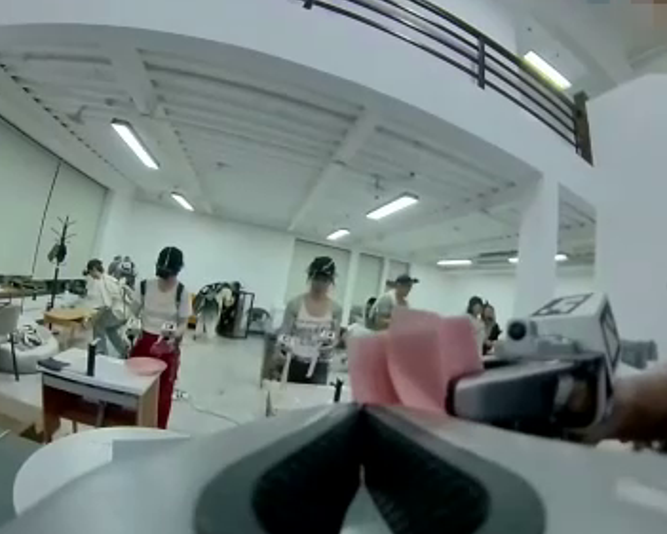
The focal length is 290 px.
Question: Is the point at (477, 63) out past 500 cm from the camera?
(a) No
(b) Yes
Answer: (a) No

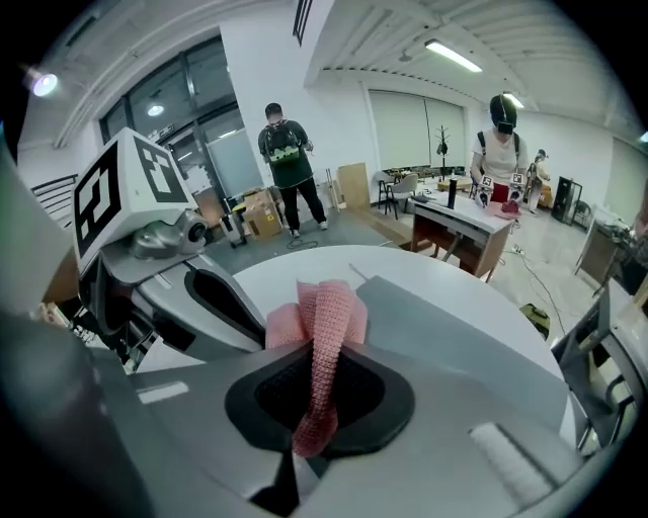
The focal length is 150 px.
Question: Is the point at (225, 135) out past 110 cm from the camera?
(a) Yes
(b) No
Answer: (a) Yes

